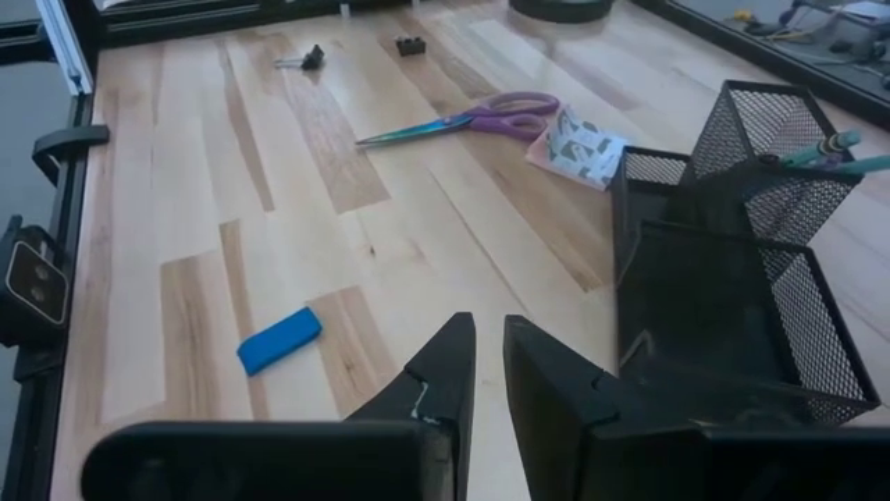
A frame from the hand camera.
Input: Give the along-axis distance from the fingertip plane to the organizer at x=737, y=348. Report lengths in centimeters. Roughly is fine. Return JSON.
Output: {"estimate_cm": 15}
Input: Could you tell me how far to the left or right the teal pen at x=836, y=144 is from the fingers in centimeters? Roughly is fine. Return JSON. Count right as positive.
Output: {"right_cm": 16}
Input: From the tips of the fingers, how far forward along the approach axis is the blue block at x=295, y=331 in centimeters? Roughly is fine. Return JSON.
Output: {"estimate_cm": 15}
Input: If the end effector travels 5.6 cm straight along where it's pointed, does it stop short of the teal pen at x=836, y=144? Return JSON.
Output: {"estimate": true}
Input: which direction should the robot hand go, and how much, to face the organizer at x=737, y=348 straight on
Report lengths in centimeters. Roughly is fine. Return JSON. Use signs: + is right and up.
Output: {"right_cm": 17, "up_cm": -10}
Input: By how much, and which way, is the blue block at x=295, y=331 off to the side of the gripper in centimeters? Roughly is fine. Return JSON. Use signs: + is right.
Output: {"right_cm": -11}
